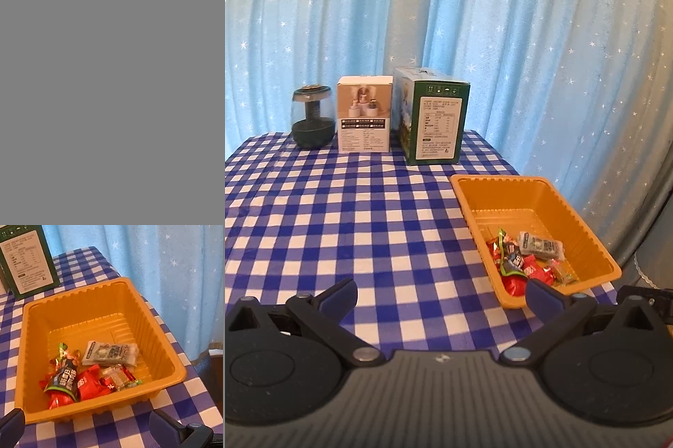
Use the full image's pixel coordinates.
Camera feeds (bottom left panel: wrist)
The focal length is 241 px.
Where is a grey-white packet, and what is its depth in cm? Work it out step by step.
Pixel: (109, 353)
Edges: (84, 353), (138, 353)
Apparent size = 138 - 84 = 54 px
Physical size ≈ 8.7 cm
Depth = focal length × physical size / apparent size = 241 × 8.7 / 54 = 38.8 cm
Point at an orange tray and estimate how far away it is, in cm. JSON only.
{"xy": [88, 308], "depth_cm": 47.3}
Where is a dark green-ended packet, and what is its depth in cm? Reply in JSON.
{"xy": [66, 379], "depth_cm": 35.2}
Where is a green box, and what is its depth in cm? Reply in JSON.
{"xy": [24, 261], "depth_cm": 55.0}
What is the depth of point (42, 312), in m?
0.468
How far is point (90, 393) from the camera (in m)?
0.330
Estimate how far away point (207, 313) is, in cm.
101.6
